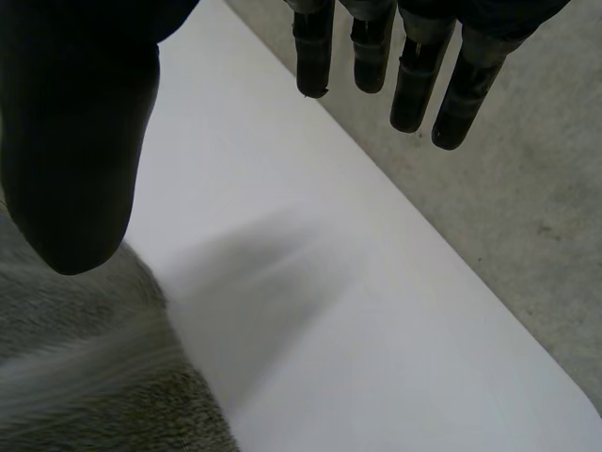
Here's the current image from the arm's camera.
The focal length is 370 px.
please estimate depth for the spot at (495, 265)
around 518 millimeters
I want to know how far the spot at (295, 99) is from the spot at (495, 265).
around 376 millimeters
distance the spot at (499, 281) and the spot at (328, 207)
around 273 millimeters
